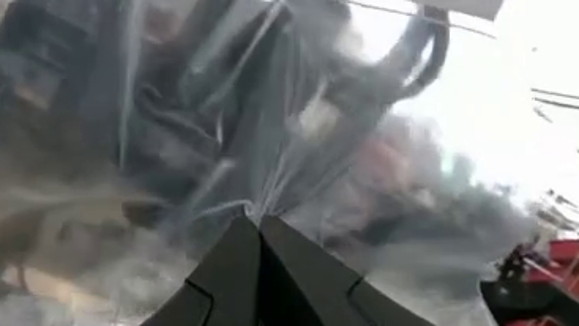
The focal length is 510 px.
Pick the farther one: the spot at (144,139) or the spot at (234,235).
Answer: the spot at (144,139)
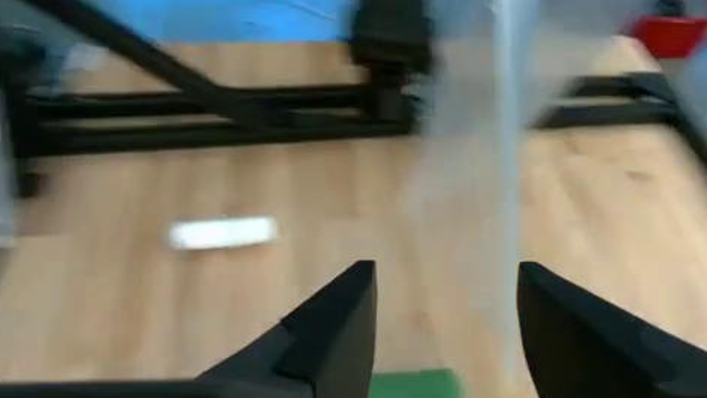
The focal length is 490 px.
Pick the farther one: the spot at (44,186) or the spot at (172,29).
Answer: the spot at (172,29)
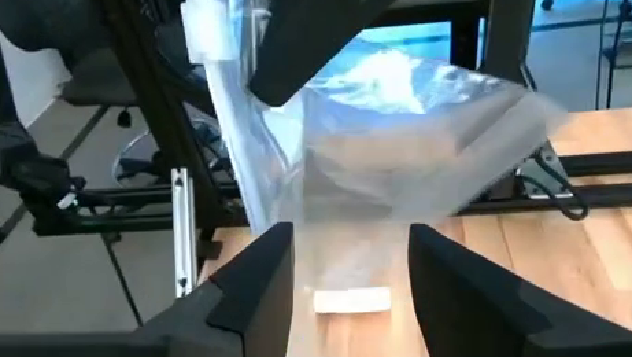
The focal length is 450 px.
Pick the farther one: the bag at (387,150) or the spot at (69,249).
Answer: the spot at (69,249)
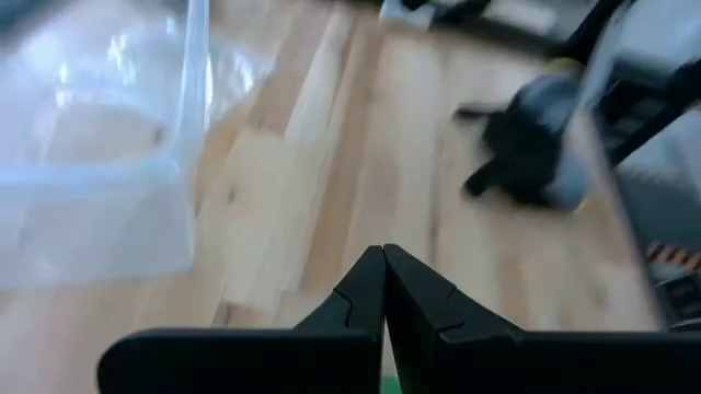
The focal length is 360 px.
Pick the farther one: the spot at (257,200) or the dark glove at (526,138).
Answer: the dark glove at (526,138)
